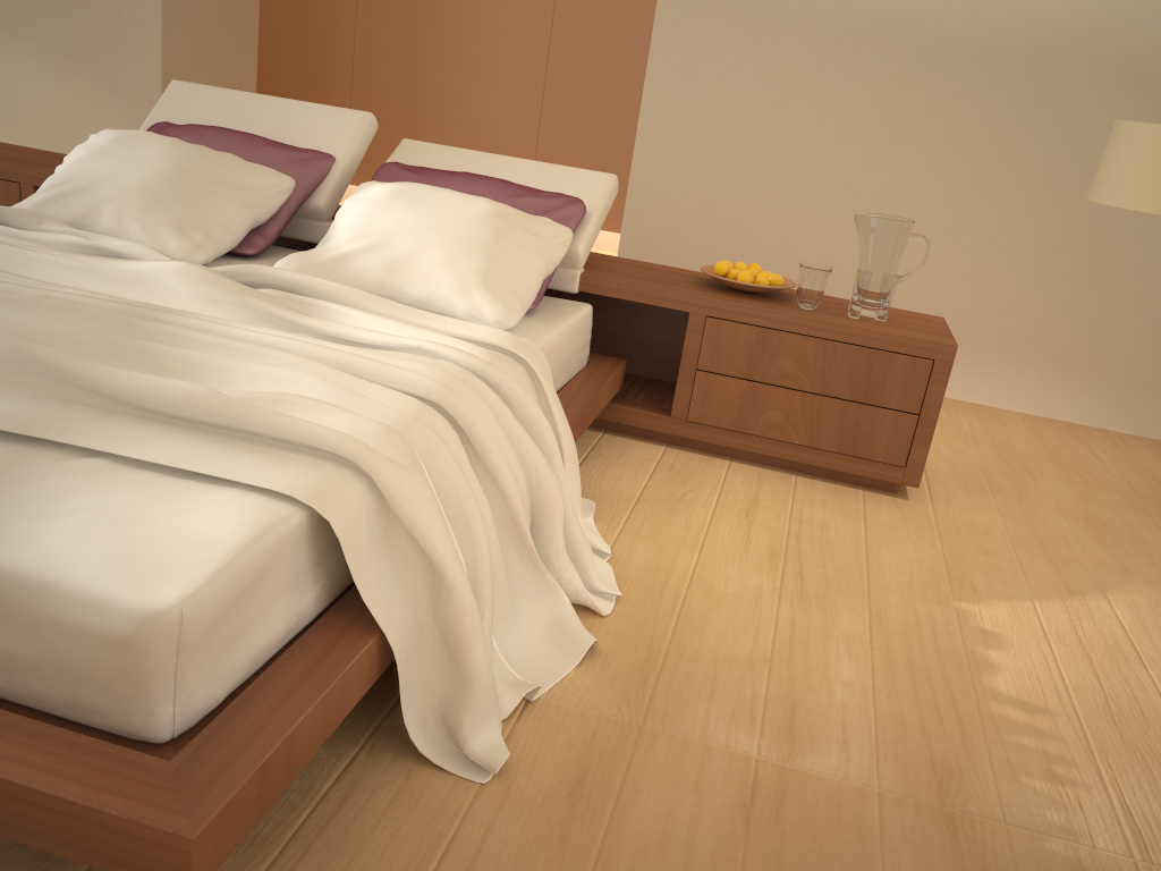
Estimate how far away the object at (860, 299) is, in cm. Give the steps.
Edge pixels: (868, 271), (858, 318)
Physical span ≈ 16.0 cm
Span in the image = sqrt((868 - 858)^2 + (318 - 271)^2) = 48 px
Focal length ≈ 1010 px
Distance from the camera = focal length * physical span / span in the image = 1010 * 16.0 / 48 = 336.7 cm
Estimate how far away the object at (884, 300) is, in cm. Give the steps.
Edge pixels: (892, 272), (877, 320)
Physical span ≈ 16.7 cm
Span in the image = sqrt((892 - 877)^2 + (320 - 272)^2) = 50 px
Distance from the camera = focal length * physical span / span in the image = 1010 * 16.7 / 50 = 337.3 cm
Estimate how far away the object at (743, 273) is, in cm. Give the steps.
Edge pixels: (712, 269), (784, 278)
Physical span ≈ 25.1 cm
Span in the image = sqrt((784 - 712)^2 + (278 - 269)^2) = 73 px
Distance from the camera = focal length * physical span / span in the image = 1010 * 25.1 / 73 = 347.3 cm
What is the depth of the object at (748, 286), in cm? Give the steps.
Edge pixels: (701, 272), (795, 289)
Physical span ≈ 33.4 cm
Span in the image = sqrt((795 - 701)^2 + (289 - 272)^2) = 96 px
Distance from the camera = focal length * physical span / span in the image = 1010 * 33.4 / 96 = 351.4 cm
